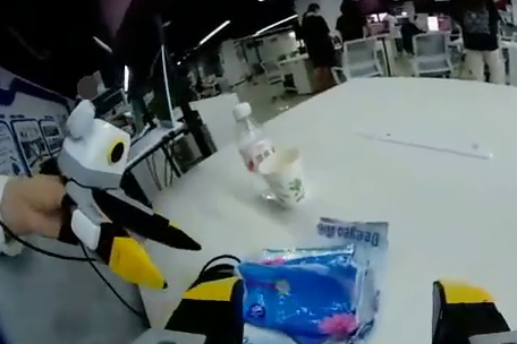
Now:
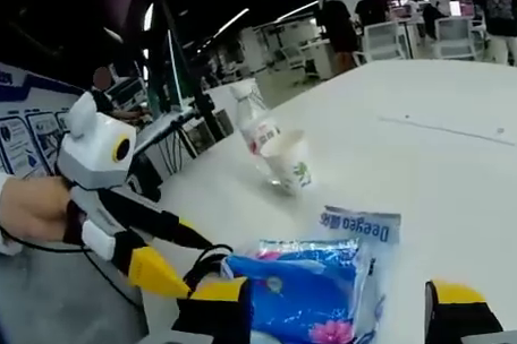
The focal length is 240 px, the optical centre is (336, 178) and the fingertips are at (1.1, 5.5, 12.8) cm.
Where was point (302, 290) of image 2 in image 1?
[308, 289]
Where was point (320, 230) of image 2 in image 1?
[317, 238]
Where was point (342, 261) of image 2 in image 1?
[344, 264]
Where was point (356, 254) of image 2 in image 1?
[353, 257]
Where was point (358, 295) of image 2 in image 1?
[359, 291]
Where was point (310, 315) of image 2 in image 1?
[316, 310]
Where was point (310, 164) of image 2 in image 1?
[303, 180]
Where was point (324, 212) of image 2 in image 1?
[320, 223]
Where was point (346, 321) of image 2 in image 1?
[350, 313]
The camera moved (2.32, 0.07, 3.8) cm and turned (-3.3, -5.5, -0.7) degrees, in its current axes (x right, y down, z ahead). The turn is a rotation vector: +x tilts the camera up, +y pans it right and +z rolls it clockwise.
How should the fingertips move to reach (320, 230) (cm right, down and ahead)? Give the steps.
Same point in image 1: (317, 238)
Lens distortion: small
With the camera's turn undone = (317, 238) rotated by (3.3, 5.5, 0.7) degrees = (340, 223)
Shift in x = 340 - 320 = 20 px
Pixels from centre = 340 - 336 = 4 px
Depth = (focal length * move right - pixels from centre * move ahead) / shift = (240 * 2.32 - 4 * 3.8) / 20 = (556.8 - 15.2) / 20 = 541.6 / 20 = 27.1 cm
Right of the camera = (x - centre x) * depth / focal length = (320 - 336) * 27.1 / 240 = -1.8 cm
Down from the camera = (y - centre y) * depth / focal length = (230 - 178) * 27.1 / 240 = 5.9 cm
From the fingertips = (right, down, depth) - fingertips = (-1.8, 5.9, 27.1) - (1.1, 5.5, 12.8) = (-2.9, 0.4, 14.3) cm
Between the fingers? no
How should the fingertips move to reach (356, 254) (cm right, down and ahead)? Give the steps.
Same point in image 1: (353, 257)
Lens distortion: small
With the camera's turn undone = (353, 257) rotated by (3.3, 5.5, 0.7) degrees = (375, 243)
Shift in x = 375 - 356 = 19 px
Pixels from centre = 375 - 336 = 39 px
Depth = (focal length * move right - pixels from centre * move ahead) / shift = (240 * 2.32 - 39 * 3.8) / 19 = (556.8 - 148.2) / 19 = 408.6 / 19 = 21.5 cm
Right of the camera: about 1.9 cm
Down from the camera: about 7.0 cm
From the fingertips = (right, down, depth) - fingertips = (1.9, 7.0, 21.5) - (1.1, 5.5, 12.8) = (0.8, 1.5, 8.7) cm
Between the fingers? no
